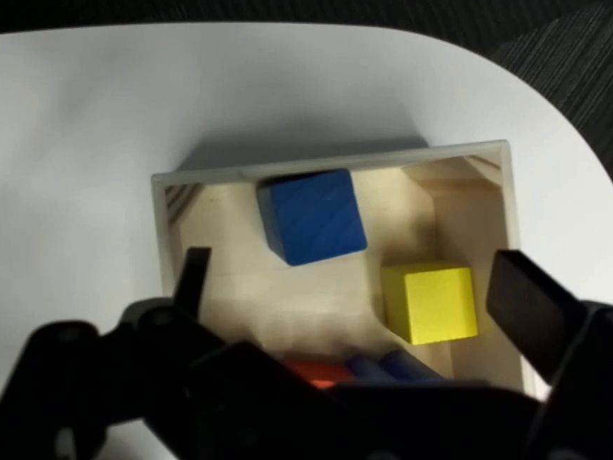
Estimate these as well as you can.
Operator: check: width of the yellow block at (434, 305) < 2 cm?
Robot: no
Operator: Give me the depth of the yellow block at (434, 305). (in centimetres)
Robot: I'd say 22.3 cm.
